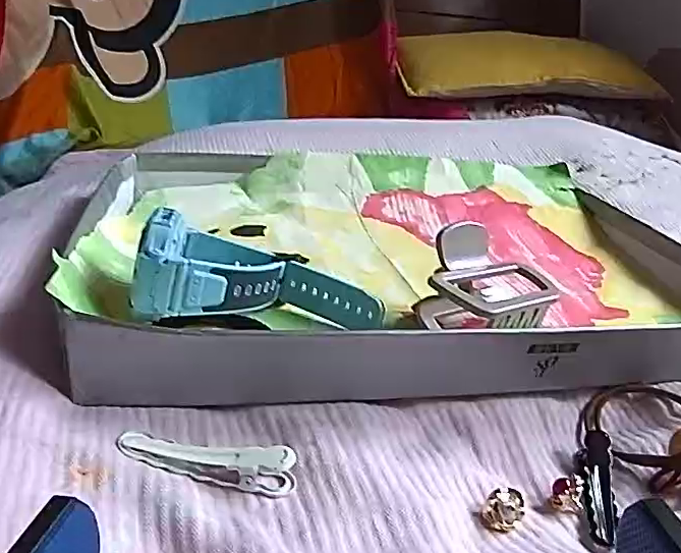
What's the distance to the white clip from the camera position? Give it in cm. About 19 centimeters
How far are the spot at (643, 5) and the spot at (632, 116) from each other? Give it in cm. About 47 centimeters
Point to the tray, then give the depth in cm. (419, 372), 23 centimeters
